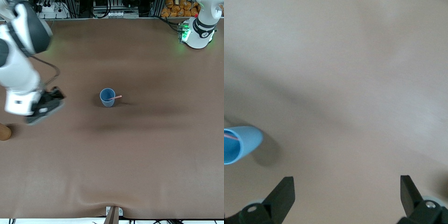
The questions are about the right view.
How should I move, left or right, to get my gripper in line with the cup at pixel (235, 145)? Left for the cup at pixel (235, 145).
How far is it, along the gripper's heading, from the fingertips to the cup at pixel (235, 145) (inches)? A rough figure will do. Looks like 11 inches.
